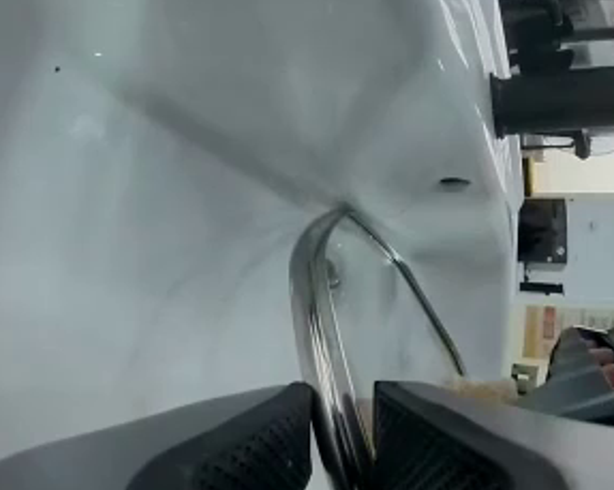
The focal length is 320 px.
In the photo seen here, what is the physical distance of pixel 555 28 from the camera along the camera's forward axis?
923 mm

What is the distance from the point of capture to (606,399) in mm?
133

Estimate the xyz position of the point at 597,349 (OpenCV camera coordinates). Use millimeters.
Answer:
(209, 82, 179)

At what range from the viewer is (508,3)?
925 millimetres

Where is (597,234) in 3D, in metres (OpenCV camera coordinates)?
(2.812, -0.056, 2.433)

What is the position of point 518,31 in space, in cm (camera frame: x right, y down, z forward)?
(87.2, -89.1, 101.1)

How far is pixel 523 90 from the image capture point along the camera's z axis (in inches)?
6.42

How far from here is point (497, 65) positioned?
178 millimetres

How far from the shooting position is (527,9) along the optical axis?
0.904 m

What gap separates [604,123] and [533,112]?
46 millimetres

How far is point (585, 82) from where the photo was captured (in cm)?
13.9

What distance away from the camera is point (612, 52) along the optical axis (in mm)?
2701

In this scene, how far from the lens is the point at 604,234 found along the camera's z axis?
94.62 inches
